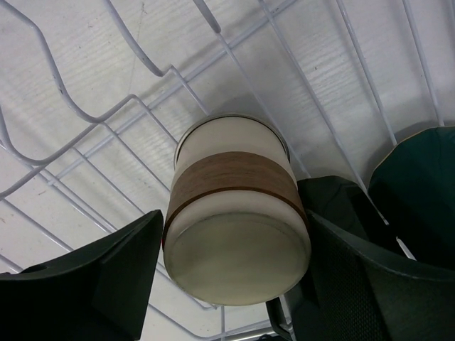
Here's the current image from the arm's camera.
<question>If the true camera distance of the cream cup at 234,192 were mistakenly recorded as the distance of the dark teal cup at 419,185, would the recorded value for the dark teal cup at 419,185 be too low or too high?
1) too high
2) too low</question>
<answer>2</answer>
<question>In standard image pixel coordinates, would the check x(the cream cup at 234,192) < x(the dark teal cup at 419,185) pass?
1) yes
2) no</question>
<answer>1</answer>
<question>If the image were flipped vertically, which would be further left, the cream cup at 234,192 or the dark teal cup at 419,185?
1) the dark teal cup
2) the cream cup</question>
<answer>2</answer>
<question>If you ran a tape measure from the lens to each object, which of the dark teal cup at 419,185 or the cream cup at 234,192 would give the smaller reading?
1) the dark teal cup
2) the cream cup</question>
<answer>2</answer>
